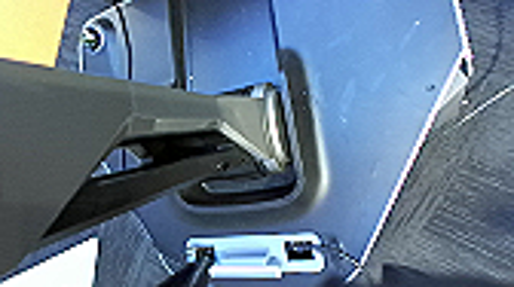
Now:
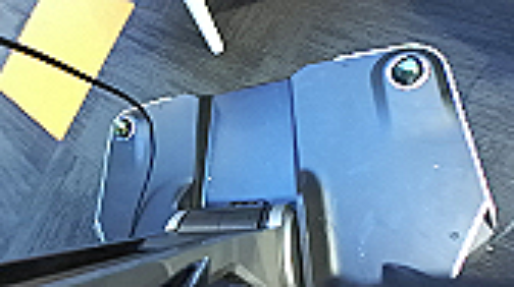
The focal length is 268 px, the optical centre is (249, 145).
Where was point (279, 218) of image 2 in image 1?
[261, 93]
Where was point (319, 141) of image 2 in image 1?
[298, 18]
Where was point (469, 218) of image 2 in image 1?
[446, 69]
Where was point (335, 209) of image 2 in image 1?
[316, 83]
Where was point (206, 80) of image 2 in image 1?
out of view
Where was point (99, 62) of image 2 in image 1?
out of view
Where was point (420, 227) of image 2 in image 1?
[399, 86]
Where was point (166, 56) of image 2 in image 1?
out of view
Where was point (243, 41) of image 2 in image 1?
out of view
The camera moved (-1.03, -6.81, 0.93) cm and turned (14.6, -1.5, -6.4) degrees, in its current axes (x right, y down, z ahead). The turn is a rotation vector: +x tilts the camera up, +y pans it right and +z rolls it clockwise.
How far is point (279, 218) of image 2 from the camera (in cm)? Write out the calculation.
Same point in image 1: (261, 93)
Lens distortion: small
With the camera's turn undone = (261, 93) rotated by (-14.6, 1.5, 6.4) degrees = (270, 164)
Shift in y = 164 - 218 = -54 px
Pixels from centre = 164 - 145 = 19 px
Depth = (focal length · move down - pixels from centre · move ahead) / shift = (268 · (-6.81) - 19 · 0.93) / (-54) = (-1825.08 - 17.67) / (-54) = -1842.75 / (-54) = 34.1 cm
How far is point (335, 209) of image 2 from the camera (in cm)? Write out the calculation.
Same point in image 1: (316, 83)
Lens distortion: small
With the camera's turn undone = (316, 83) rotated by (-14.6, 1.5, 6.4) degrees = (325, 160)
Shift in y = 160 - 209 = -49 px
Pixels from centre = 160 - 145 = 15 px
Depth = (focal length · move down - pixels from centre · move ahead) / shift = (268 · (-6.81) - 15 · 0.93) / (-49) = (-1825.08 - 13.95) / (-49) = -1839.03 / (-49) = 37.5 cm
